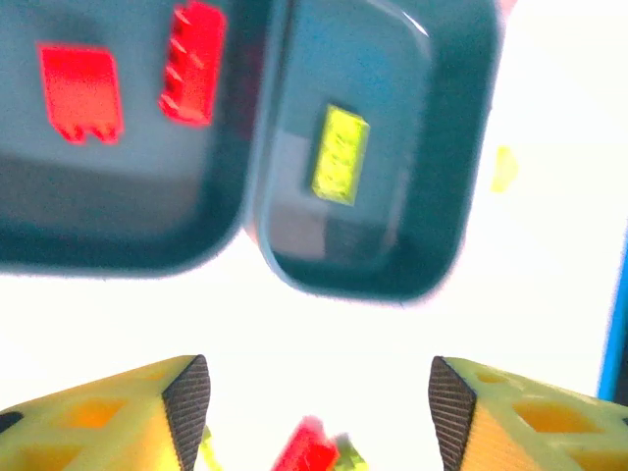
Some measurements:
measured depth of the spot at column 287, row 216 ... 28 cm
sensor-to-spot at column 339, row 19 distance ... 28 cm
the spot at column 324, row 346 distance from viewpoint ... 32 cm
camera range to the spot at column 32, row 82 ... 21 cm
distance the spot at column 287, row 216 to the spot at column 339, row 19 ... 15 cm
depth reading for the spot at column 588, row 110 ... 46 cm
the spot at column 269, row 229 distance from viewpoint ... 28 cm
